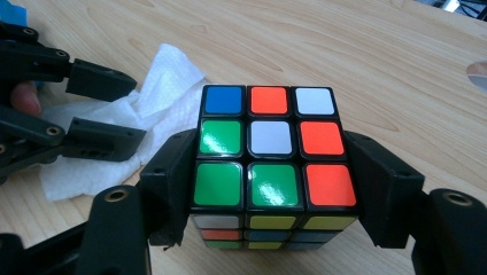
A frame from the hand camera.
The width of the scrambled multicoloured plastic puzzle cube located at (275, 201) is 4.8 cm.
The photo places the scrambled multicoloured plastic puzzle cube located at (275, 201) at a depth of 7.1 cm.
